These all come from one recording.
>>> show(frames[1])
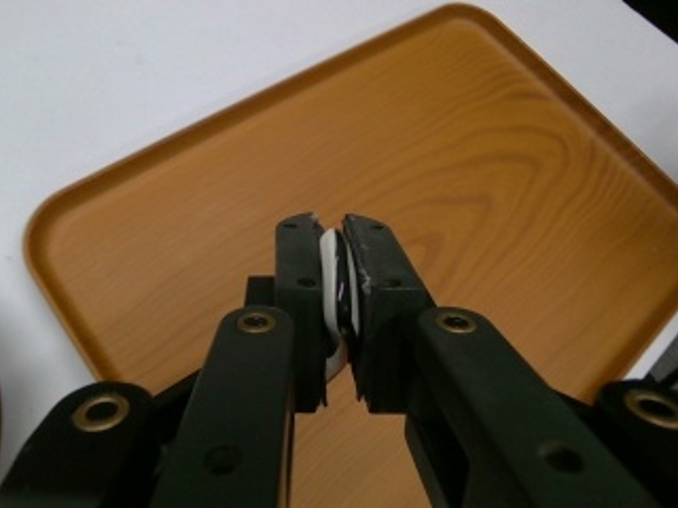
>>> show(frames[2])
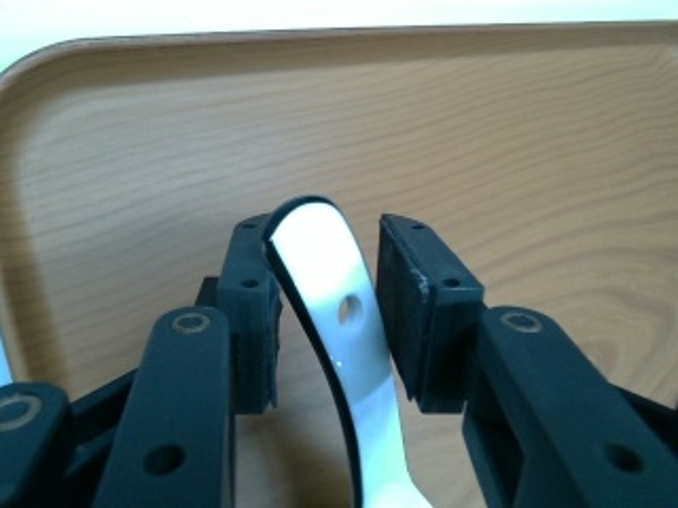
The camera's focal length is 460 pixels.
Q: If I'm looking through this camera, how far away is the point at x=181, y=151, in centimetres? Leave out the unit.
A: 12.2
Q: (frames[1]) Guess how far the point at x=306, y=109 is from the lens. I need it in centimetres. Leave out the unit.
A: 30.3
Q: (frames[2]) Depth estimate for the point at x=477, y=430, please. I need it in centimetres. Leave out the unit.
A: 7.7
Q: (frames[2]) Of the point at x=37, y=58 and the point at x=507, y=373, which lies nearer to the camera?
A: point at x=507, y=373
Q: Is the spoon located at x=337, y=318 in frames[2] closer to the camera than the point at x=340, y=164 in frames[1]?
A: yes
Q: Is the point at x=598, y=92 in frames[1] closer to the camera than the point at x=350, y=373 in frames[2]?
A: no
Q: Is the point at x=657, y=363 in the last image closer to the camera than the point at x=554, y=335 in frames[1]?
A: yes
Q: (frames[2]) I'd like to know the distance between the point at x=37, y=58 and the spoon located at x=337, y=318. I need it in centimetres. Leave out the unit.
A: 9.0
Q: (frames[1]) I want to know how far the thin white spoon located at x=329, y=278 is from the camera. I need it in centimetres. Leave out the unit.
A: 9.5
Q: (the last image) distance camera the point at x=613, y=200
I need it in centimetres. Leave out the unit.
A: 22.3
